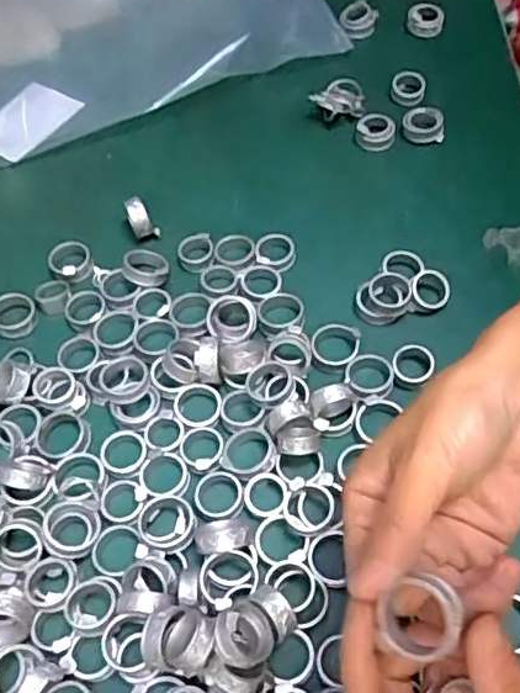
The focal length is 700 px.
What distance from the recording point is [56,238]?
18.59 inches

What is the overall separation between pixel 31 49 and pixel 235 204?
0.241m

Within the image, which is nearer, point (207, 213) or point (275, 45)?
point (207, 213)

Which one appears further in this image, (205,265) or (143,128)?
(143,128)

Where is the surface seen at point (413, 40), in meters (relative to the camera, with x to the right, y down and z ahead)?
(0.119, -0.234, 0.548)

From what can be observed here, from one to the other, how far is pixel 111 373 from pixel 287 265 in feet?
0.411

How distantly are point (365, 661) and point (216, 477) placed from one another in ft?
0.507

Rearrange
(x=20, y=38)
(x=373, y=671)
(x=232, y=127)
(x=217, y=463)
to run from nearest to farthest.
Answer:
(x=373, y=671)
(x=217, y=463)
(x=232, y=127)
(x=20, y=38)

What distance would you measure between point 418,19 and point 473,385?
0.395m

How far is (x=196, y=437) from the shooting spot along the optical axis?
379mm

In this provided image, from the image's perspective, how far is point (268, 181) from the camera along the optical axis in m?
0.475

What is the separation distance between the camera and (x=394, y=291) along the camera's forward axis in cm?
41.5

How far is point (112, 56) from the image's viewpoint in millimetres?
578

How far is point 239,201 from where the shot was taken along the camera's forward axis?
465 mm

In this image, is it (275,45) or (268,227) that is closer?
(268,227)

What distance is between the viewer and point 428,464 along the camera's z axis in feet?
0.806

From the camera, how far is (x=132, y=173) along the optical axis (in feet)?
1.612

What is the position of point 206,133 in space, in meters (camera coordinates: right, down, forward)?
(-0.037, -0.149, 0.504)

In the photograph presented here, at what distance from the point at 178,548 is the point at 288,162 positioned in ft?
0.905

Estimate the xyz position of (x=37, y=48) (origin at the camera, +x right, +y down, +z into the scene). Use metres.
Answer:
(-0.174, -0.232, 0.572)

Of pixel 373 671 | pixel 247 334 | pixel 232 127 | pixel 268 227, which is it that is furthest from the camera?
pixel 232 127

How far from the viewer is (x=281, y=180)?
0.475 metres

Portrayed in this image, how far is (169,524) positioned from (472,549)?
155 millimetres
